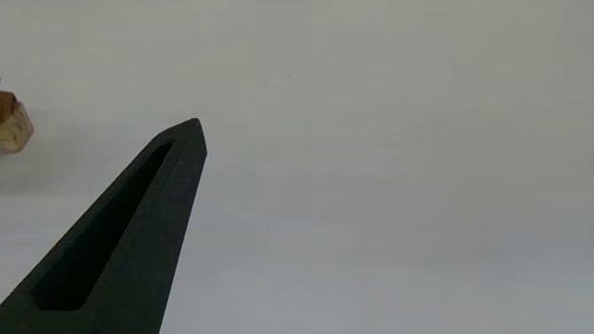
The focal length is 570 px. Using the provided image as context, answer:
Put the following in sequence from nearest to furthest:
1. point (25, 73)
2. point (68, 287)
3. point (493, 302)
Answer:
point (68, 287) → point (493, 302) → point (25, 73)

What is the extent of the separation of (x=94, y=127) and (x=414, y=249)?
0.934ft

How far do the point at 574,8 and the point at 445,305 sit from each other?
1.379 ft

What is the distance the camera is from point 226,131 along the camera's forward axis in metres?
0.465

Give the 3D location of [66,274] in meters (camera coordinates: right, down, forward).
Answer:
(-0.034, 0.016, 0.088)

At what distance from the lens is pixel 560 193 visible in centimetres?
37.7

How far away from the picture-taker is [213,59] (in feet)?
1.804

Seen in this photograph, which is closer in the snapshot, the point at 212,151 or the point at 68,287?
the point at 68,287

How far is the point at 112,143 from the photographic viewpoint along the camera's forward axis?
0.466 metres

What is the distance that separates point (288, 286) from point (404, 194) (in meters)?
0.107

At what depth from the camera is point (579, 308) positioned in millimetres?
308

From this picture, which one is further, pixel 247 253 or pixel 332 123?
pixel 332 123

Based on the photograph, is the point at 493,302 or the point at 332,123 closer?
the point at 493,302

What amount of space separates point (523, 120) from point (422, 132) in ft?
0.280

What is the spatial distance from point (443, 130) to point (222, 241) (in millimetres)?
192

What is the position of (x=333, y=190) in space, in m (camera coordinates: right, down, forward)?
(0.027, 0.016, 0.402)

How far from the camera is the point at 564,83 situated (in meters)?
0.476

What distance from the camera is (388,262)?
1.141 ft

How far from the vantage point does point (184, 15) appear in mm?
628

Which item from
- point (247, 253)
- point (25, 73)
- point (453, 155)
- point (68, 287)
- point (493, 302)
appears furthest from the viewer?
point (25, 73)

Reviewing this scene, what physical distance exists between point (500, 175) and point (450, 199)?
0.154 feet

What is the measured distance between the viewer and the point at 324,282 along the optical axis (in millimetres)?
342

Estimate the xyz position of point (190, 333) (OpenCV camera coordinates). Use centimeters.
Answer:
(-5.8, 9.3, 32.7)
